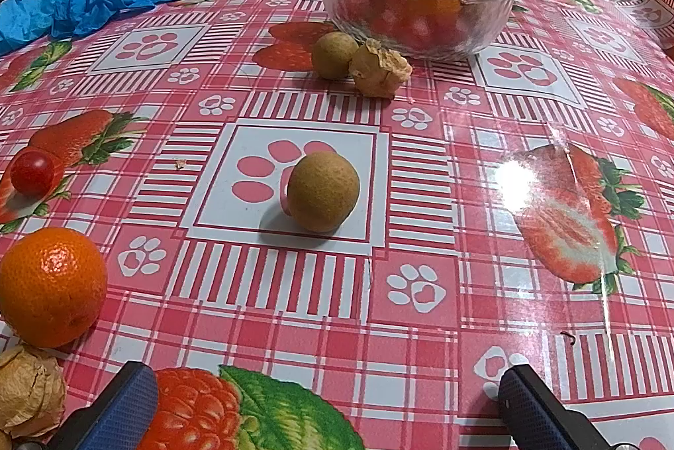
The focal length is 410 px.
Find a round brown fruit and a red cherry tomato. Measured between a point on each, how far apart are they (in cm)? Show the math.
Round brown fruit: pixel (324, 183), depth ≈ 13.1 cm
Red cherry tomato: pixel (33, 168), depth ≈ 15.0 cm
Gap across the image ≈ 13.5 cm
Depth gap = 15.0 - 13.1 = 1.9 cm
Distance = √(gap across the image² + depth gap²) = √(13.5² + 1.9²) = 13.6 cm
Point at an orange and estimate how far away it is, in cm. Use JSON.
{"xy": [51, 278], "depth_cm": 9.8}
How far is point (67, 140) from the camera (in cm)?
18.3
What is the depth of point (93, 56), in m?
0.24
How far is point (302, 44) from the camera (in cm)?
23.4
